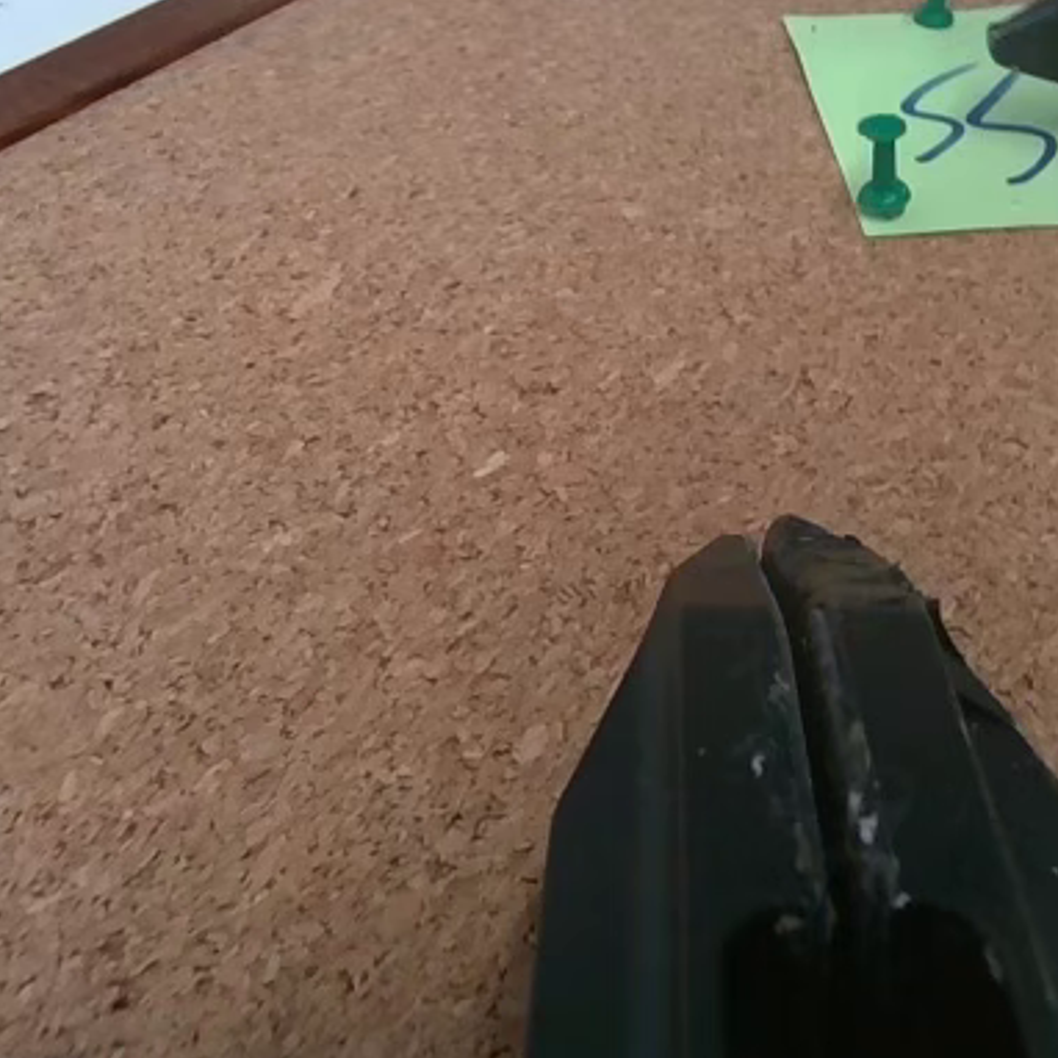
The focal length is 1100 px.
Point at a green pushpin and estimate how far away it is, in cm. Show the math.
Pixel: (884, 198)
Endpoints: (883, 114), (883, 217)
Apparent size = 217 − 114 = 103 px
Physical size ≈ 1.4 cm
Depth = focal length × physical size ÷ apparent size = 1100 × 1.4 ÷ 103 = 15.0 cm
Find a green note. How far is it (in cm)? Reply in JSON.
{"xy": [1001, 148], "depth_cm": 17.4}
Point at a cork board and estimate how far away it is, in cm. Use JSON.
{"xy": [270, 433], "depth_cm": 12.7}
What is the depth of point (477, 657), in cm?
10.5
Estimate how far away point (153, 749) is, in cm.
9.8
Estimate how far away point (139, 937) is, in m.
0.087
